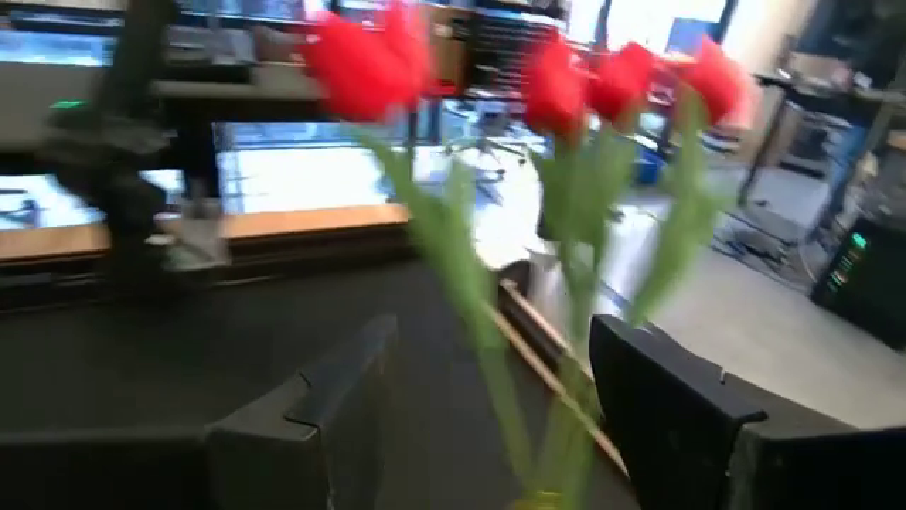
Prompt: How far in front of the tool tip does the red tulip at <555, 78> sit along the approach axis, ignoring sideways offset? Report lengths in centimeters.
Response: 10.8 cm

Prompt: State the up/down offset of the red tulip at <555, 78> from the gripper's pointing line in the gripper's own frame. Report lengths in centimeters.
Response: Up by 5.7 cm

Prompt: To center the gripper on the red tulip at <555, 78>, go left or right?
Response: Right

